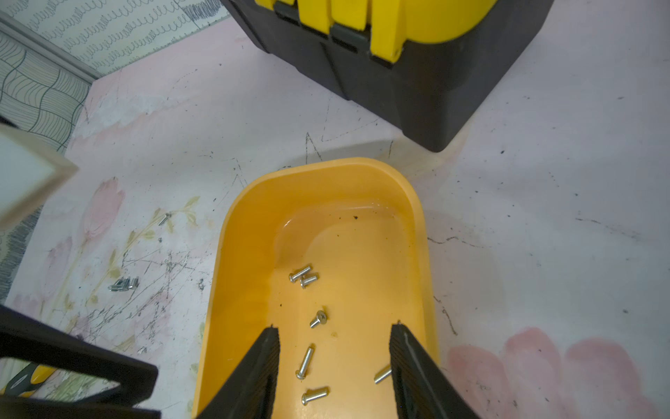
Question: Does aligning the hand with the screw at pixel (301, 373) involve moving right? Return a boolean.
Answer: false

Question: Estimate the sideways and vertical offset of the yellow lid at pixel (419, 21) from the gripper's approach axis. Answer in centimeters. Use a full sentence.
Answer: To center the yellow lid at pixel (419, 21) on the tool axis, the gripper moves 3.3 centimeters right and 10.6 centimeters up.

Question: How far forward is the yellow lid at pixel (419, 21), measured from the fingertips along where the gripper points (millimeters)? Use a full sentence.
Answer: The approach-axis offset between the TCP and the yellow lid at pixel (419, 21) is 48 millimeters.

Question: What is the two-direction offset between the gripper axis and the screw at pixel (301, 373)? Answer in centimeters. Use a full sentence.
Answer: To center the screw at pixel (301, 373) on the tool axis, the gripper moves 2.7 centimeters left and 12.1 centimeters down.

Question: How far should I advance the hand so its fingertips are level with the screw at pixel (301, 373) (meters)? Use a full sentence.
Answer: Ignoring sideways offset, the screw at pixel (301, 373) is ahead of the fingertips along the gripper's pointing direction by 0.057 meters.

